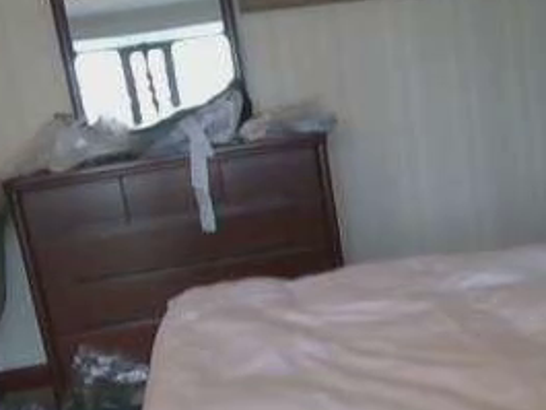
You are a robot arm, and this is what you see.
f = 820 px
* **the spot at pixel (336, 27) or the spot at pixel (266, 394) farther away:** the spot at pixel (336, 27)
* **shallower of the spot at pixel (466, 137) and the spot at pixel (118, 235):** the spot at pixel (118, 235)
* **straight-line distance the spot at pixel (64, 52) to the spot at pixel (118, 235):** 84 centimetres
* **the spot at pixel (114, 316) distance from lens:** 306 centimetres
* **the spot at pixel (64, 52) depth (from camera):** 340 centimetres
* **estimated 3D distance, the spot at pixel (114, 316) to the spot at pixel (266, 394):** 220 centimetres
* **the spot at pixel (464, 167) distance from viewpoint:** 364 centimetres
